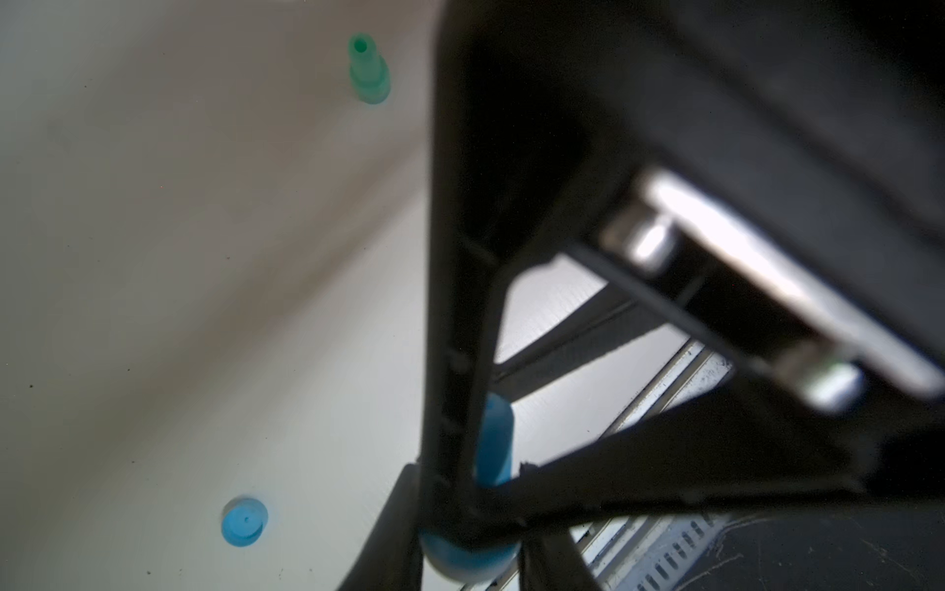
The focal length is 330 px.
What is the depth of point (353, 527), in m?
0.237
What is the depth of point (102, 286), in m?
0.210
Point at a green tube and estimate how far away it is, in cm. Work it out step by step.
Location: (368, 73)
Opposite edges: (349, 71), (387, 66)
Apparent size = sqrt((387 - 349)^2 + (71 - 66)^2) = 38 px
Physical size ≈ 2.5 cm
Depth = focal length * physical size / apparent size = 330 * 2.5 / 38 = 21.7 cm
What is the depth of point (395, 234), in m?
0.237
